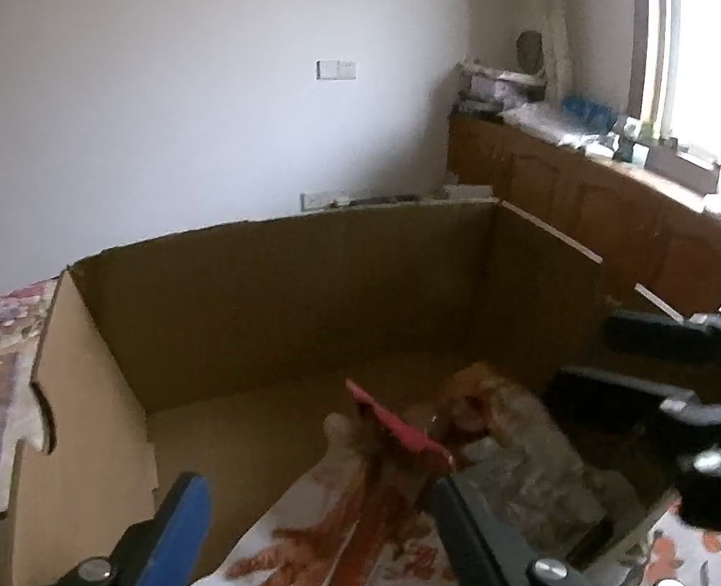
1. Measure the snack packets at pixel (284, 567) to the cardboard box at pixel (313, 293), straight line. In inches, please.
6.8
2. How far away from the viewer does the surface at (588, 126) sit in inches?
61.5
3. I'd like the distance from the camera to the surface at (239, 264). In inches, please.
10.2
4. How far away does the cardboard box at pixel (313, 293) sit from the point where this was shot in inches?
11.4
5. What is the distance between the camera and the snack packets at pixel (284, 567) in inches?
6.8
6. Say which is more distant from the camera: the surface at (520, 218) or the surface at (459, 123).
surface at (459, 123)
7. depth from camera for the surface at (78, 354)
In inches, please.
7.3
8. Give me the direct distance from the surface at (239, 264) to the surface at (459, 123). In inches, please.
78.1
